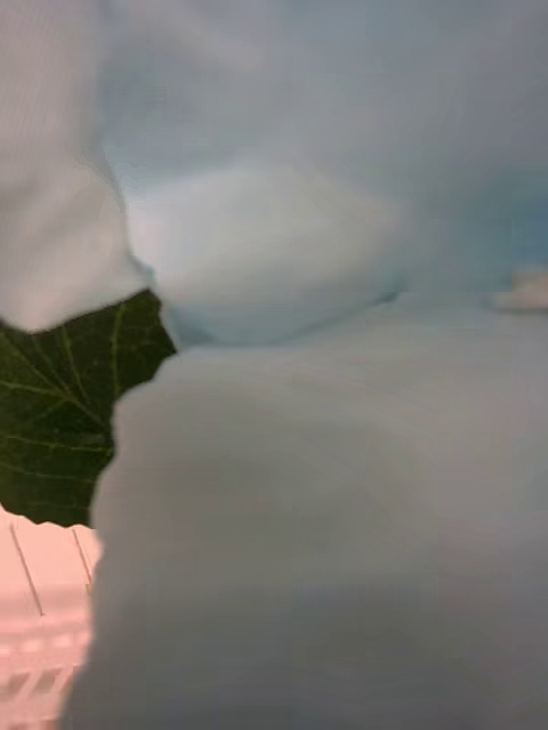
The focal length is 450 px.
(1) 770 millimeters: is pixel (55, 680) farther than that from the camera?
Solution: Nope
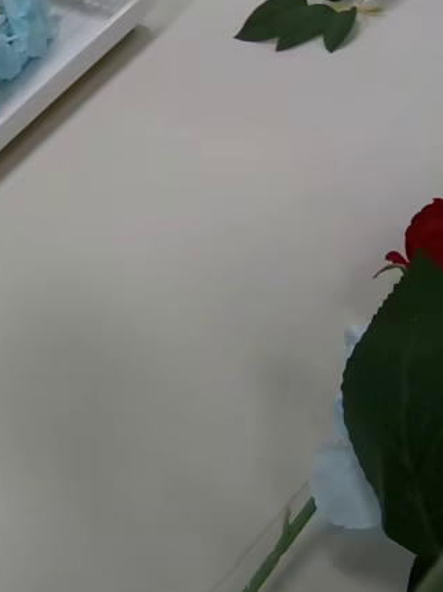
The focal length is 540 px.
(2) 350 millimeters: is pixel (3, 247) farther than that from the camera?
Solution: Yep
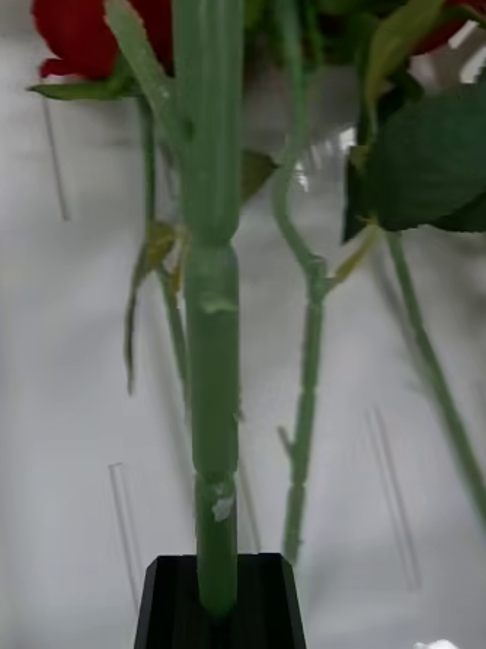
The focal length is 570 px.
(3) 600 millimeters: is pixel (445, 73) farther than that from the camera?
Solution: Nope
